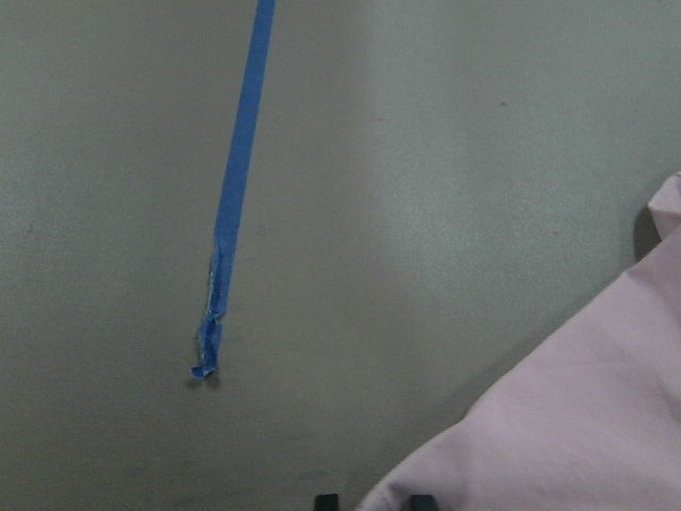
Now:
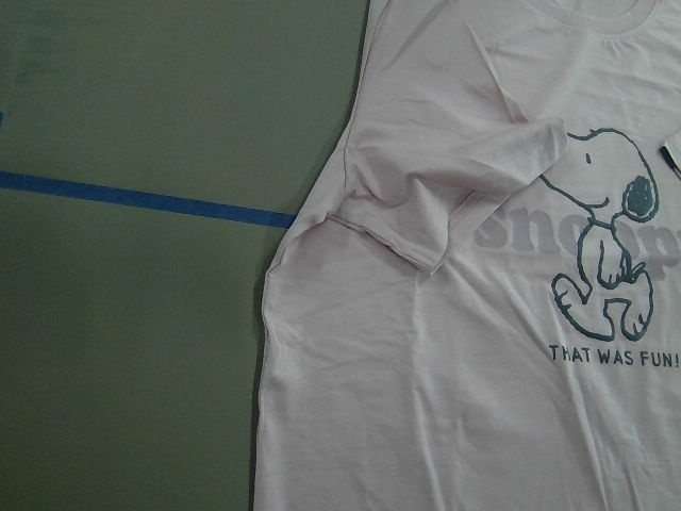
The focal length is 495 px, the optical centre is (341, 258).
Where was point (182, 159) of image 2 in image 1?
out of view
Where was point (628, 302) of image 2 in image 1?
out of view
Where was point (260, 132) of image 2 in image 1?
out of view
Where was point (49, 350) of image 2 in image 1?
out of view
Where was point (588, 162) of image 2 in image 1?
out of view
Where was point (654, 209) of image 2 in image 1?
out of view
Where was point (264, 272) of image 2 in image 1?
out of view
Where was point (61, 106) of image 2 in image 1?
out of view
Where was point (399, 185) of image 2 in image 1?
out of view
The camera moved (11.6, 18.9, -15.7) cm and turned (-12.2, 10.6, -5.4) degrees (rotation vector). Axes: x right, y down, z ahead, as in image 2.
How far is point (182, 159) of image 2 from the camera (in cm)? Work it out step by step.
Same point in image 1: out of view, so can't triangulate
Estimated depth ~ 31.8 cm
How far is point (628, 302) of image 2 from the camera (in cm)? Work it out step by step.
Same point in image 1: out of view, so can't triangulate
Estimated depth ~ 36.6 cm
